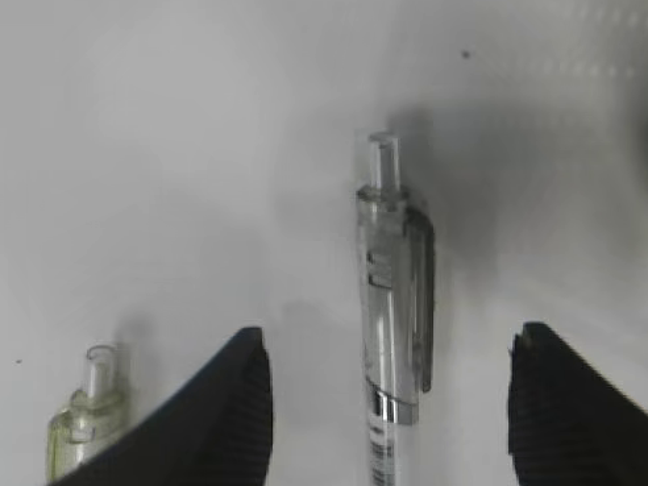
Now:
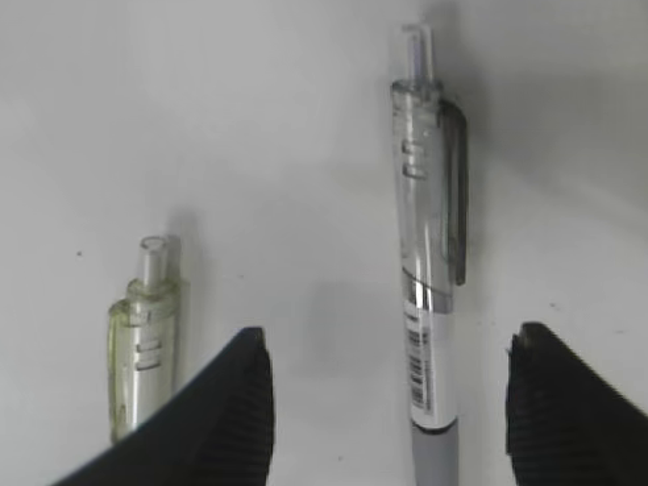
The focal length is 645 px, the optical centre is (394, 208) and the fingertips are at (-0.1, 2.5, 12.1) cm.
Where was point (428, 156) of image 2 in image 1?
[394, 265]
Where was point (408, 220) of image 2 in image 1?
[373, 330]
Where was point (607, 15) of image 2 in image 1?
[573, 122]
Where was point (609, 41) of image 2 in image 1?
[574, 148]
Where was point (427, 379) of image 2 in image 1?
out of view
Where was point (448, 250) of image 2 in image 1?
[414, 358]
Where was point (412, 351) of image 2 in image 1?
[375, 463]
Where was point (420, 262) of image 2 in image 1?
[385, 373]
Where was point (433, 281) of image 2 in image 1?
[399, 391]
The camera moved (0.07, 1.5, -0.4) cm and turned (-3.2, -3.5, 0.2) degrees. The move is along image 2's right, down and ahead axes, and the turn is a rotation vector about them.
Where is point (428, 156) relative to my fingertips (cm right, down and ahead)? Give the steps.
In image 1: (394, 265)
Lens distortion: small
Without the rotation = (394, 265) rotated by (3.2, 3.5, -0.2) degrees = (434, 229)
Parallax in y = 229 - 156 = 73 px
Pixels from centre = 229 - 208 = 21 px
Depth = (focal length × move down - pixels from centre × move ahead) / parallax = (645 × 1.5 - 21 × (-0.4)) / 73 = (967.5 - (-8.4)) / 73 = 975.9 / 73 = 13.4 cm
Right of the camera = (x - centre x) × depth / focal length = (428 - 394) × 13.4 / 645 = 0.7 cm
Down from the camera = (y - centre y) × depth / focal length = (156 - 208) × 13.4 / 645 = -1.1 cm
From the fingertips = (right, down, depth) - fingertips = (0.7, -1.1, 13.4) - (-0.1, 2.5, 12.1) = (0.8, -3.6, 1.3) cm
Between the fingers? no
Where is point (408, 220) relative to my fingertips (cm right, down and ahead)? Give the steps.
In image 1: (373, 330)
Lens distortion: small
Without the rotation = (373, 330) rotated by (3.2, 3.5, -0.2) degrees = (413, 293)
Parallax in y = 293 - 220 = 73 px
Pixels from centre = 293 - 208 = 85 px
Depth = (focal length × move down - pixels from centre × move ahead) / parallax = (645 × 1.5 - 85 × (-0.4)) / 73 = (967.5 - (-34)) / 73 = 1001.5 / 73 = 13.7 cm
Right of the camera = (x - centre x) × depth / focal length = (408 - 394) × 13.7 / 645 = 0.3 cm
Down from the camera = (y - centre y) × depth / focal length = (220 - 208) × 13.7 / 645 = 0.3 cm
From the fingertips = (right, down, depth) - fingertips = (0.3, 0.3, 13.7) - (-0.1, 2.5, 12.1) = (0.4, -2.2, 1.6) cm
Between the fingers? no
